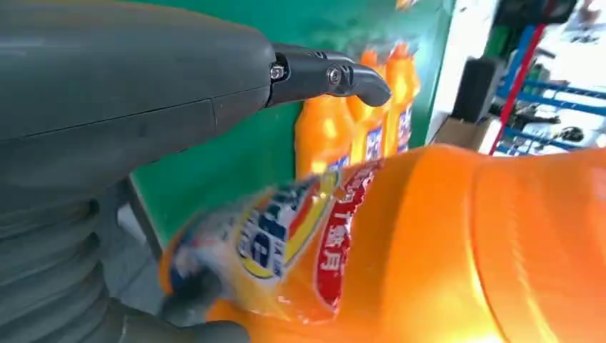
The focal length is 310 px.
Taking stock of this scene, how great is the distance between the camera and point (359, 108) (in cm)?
38.6

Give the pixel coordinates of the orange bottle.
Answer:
[443, 243]

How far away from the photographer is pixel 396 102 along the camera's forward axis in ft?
1.526

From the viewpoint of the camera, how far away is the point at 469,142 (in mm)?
841
